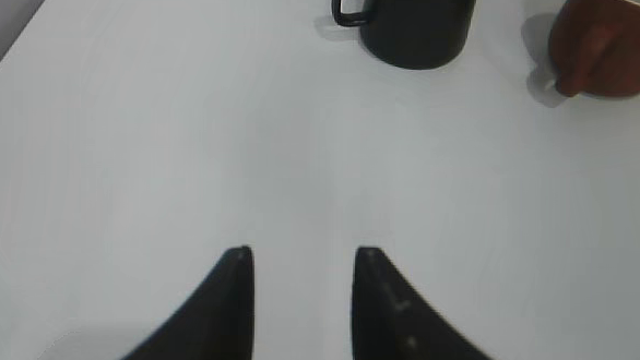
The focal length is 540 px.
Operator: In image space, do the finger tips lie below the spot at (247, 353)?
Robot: no
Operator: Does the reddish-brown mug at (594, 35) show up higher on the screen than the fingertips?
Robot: yes
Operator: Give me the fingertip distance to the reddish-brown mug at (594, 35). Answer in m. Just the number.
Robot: 0.352
